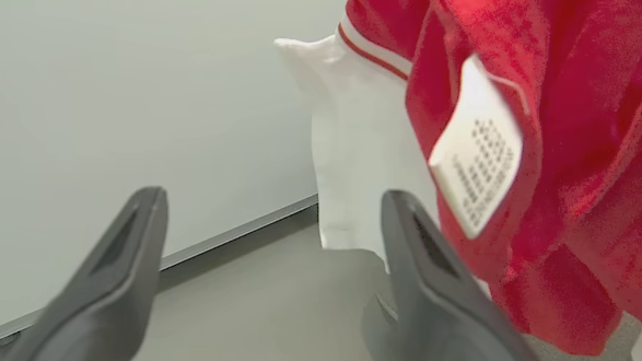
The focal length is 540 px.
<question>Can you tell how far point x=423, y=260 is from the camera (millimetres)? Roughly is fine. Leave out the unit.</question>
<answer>90</answer>
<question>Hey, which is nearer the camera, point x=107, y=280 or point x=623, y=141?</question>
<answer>point x=107, y=280</answer>
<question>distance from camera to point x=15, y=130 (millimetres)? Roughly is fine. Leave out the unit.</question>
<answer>515</answer>
